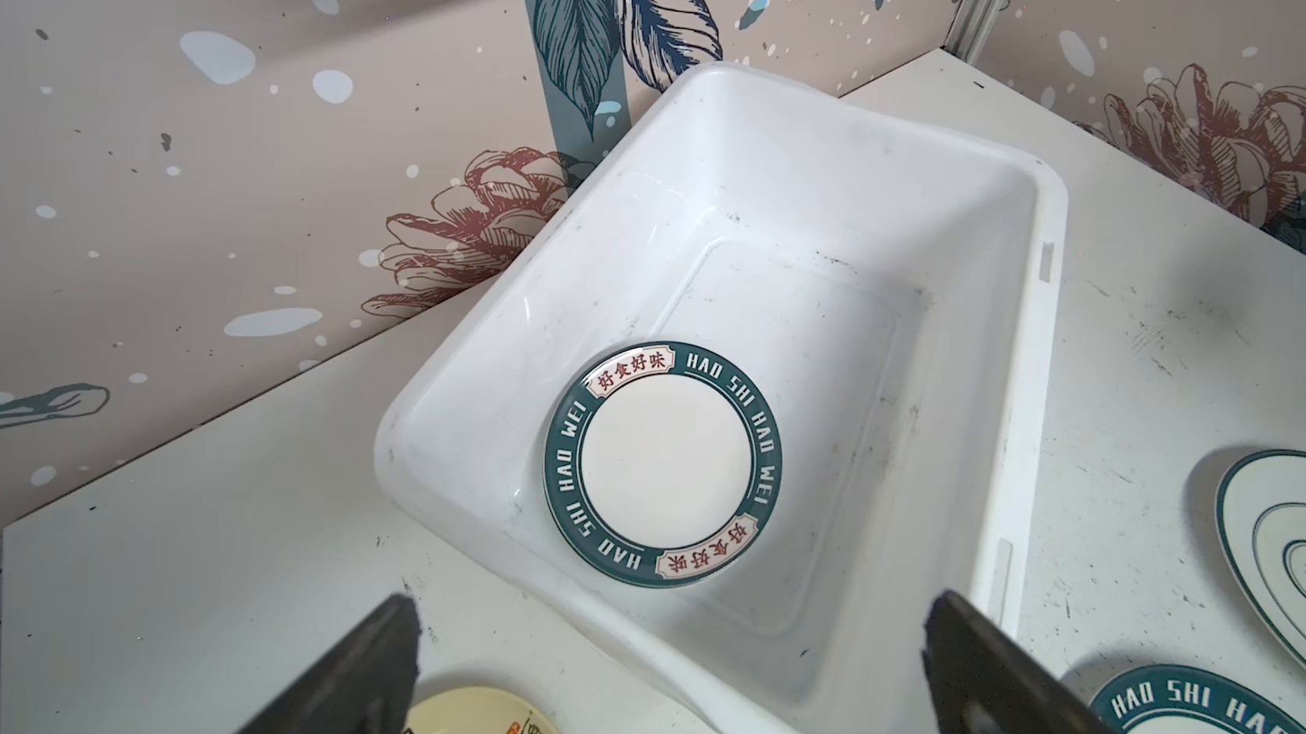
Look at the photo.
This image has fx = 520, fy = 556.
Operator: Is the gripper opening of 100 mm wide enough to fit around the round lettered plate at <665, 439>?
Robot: No.
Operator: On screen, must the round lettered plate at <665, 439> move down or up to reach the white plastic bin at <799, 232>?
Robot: Up.
